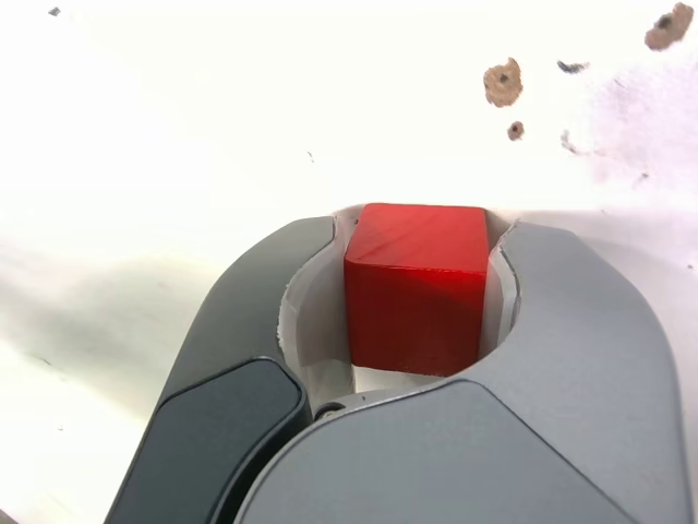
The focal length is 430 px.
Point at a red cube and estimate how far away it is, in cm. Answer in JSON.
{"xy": [416, 259], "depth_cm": 11.4}
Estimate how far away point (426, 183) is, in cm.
14.0
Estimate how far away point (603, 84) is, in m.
0.114
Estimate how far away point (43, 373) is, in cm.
27.0
